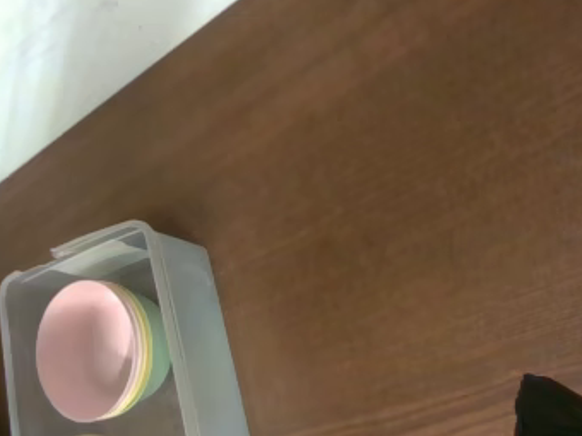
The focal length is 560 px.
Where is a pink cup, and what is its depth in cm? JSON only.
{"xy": [88, 349], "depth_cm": 49.9}
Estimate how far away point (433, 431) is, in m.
0.389
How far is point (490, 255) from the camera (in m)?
0.387
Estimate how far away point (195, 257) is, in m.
0.487
